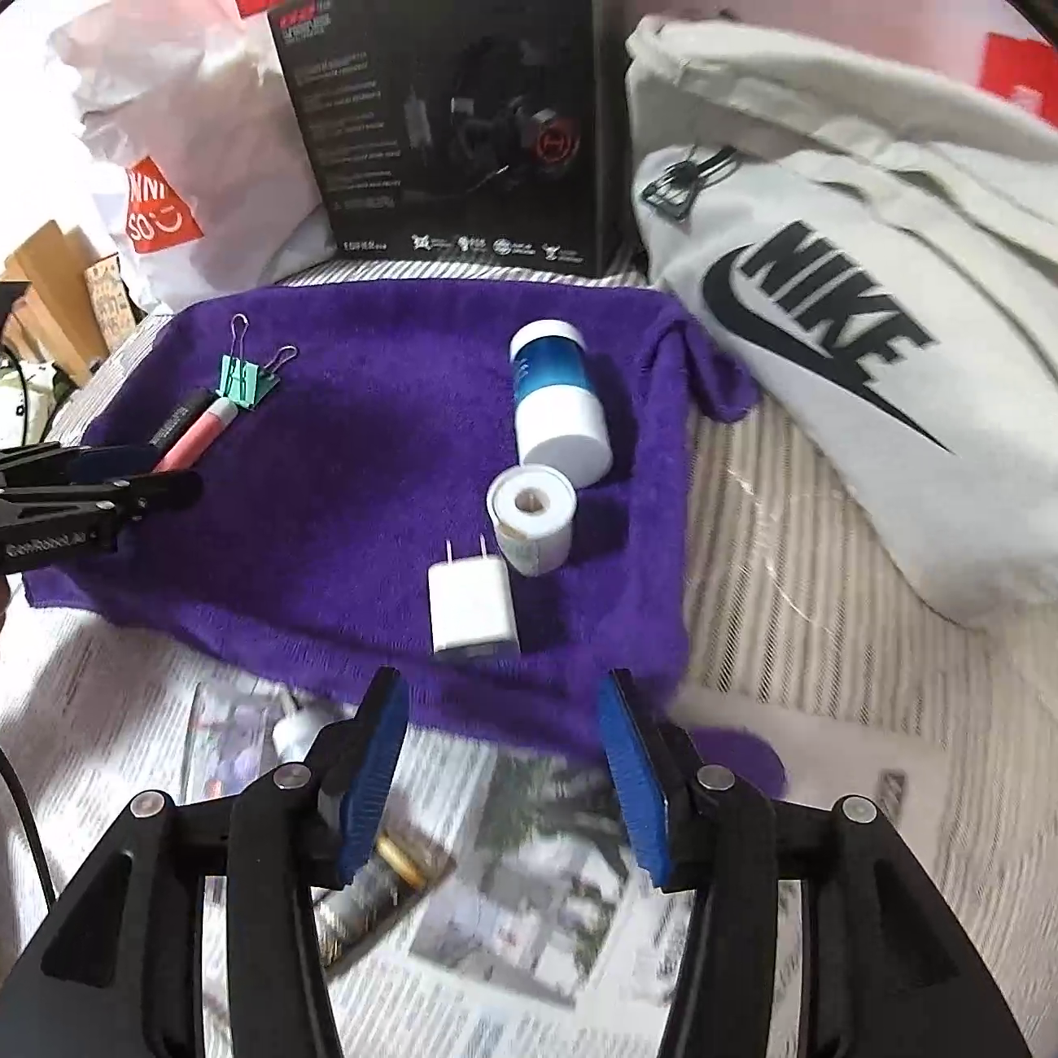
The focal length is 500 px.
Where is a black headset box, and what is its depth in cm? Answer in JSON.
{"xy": [445, 130], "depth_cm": 22.2}
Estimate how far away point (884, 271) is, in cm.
12.4
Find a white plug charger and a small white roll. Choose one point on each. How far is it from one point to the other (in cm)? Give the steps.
White plug charger: at (469, 606), depth ≈ 15.6 cm
Small white roll: at (531, 520), depth ≈ 16.4 cm
Gap in the image plane ≈ 3.4 cm
Depth gap = 16.4 - 15.6 = 0.8 cm
Distance = √(gap in the image plane² + depth gap²) = √(3.4² + 0.8²) = 3.5 cm
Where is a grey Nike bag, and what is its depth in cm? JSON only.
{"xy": [901, 326], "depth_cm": 12.5}
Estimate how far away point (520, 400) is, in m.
0.197
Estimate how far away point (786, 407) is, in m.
0.207
